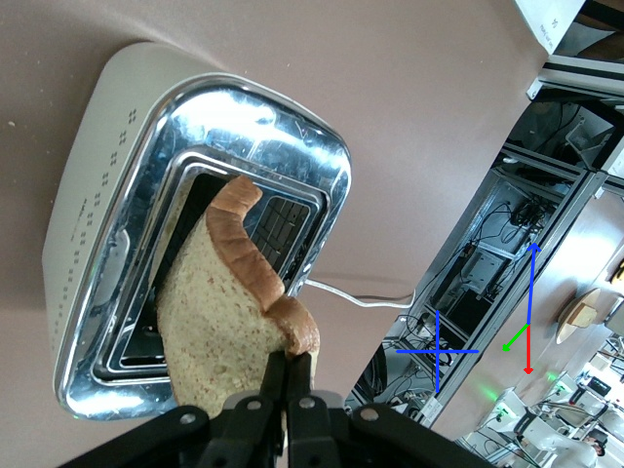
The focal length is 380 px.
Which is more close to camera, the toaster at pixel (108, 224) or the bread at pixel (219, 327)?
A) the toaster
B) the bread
B
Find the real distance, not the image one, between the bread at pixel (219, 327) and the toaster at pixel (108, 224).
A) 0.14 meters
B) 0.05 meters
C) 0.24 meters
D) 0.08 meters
D
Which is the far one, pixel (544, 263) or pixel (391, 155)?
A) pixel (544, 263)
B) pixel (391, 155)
A
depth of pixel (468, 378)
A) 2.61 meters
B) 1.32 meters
B
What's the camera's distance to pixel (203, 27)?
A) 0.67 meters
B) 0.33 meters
B
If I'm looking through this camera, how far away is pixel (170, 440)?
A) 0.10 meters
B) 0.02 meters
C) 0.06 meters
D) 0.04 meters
A
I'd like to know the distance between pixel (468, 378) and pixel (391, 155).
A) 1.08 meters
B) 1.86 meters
A
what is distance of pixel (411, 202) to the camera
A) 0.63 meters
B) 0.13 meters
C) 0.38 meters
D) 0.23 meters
A
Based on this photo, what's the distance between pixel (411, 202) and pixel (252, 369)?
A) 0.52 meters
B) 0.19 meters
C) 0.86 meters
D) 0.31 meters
A
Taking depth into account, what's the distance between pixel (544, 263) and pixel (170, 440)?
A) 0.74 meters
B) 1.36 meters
B
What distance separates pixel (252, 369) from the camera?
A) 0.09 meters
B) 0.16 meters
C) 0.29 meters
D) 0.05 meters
B
